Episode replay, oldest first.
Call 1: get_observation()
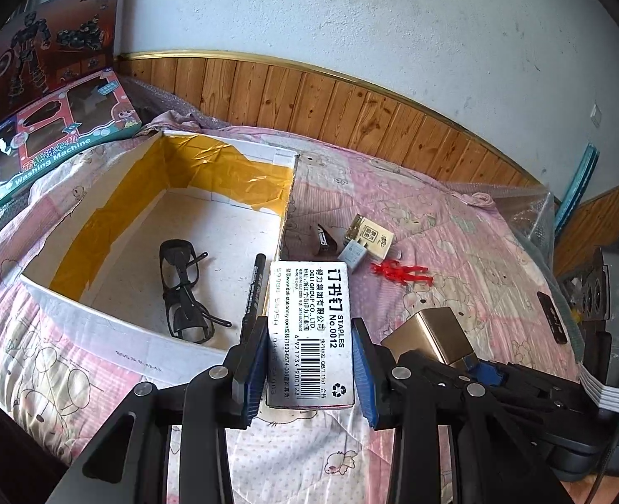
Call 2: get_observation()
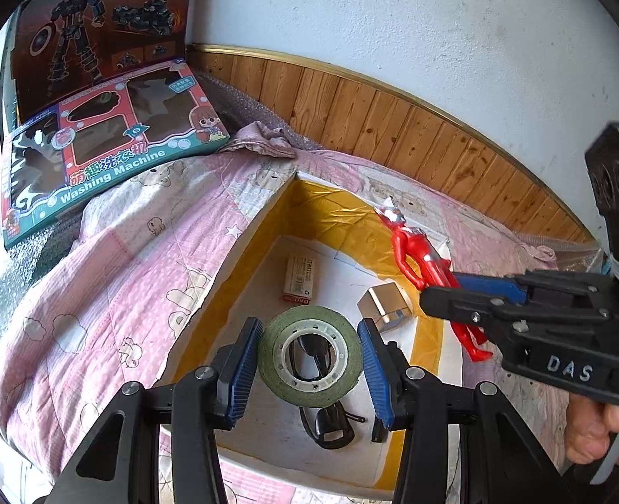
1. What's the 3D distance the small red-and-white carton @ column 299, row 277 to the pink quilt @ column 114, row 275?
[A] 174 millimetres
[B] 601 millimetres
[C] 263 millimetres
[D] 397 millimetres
C
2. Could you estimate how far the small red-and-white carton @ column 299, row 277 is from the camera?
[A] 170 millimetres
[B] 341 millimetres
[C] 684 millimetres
B
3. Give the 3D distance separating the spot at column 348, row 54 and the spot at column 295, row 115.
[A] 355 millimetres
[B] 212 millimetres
B
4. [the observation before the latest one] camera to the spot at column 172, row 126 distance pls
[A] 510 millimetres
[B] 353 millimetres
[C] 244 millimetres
A
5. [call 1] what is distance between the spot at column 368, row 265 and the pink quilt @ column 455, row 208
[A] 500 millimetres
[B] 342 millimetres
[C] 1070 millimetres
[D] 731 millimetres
A
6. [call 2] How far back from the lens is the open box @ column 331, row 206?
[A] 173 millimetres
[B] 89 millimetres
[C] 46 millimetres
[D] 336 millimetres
D
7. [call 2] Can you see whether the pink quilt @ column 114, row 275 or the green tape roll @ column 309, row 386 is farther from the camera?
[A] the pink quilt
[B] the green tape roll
A
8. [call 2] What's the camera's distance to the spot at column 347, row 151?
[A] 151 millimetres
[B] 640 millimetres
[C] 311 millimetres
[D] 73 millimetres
B
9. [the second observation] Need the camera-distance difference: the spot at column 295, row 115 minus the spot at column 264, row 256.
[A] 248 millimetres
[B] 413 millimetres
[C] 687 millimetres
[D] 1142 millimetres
A
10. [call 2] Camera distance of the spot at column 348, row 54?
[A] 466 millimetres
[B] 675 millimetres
A
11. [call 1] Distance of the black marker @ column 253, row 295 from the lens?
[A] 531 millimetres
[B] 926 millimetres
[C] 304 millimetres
C
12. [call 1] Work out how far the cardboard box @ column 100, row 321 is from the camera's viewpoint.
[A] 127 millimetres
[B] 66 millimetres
A
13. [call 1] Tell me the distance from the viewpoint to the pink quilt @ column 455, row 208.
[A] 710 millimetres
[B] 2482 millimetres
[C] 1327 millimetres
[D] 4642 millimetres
A
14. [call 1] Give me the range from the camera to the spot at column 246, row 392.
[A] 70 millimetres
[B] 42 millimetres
A
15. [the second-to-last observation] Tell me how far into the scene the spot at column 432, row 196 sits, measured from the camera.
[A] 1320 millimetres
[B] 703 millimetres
B
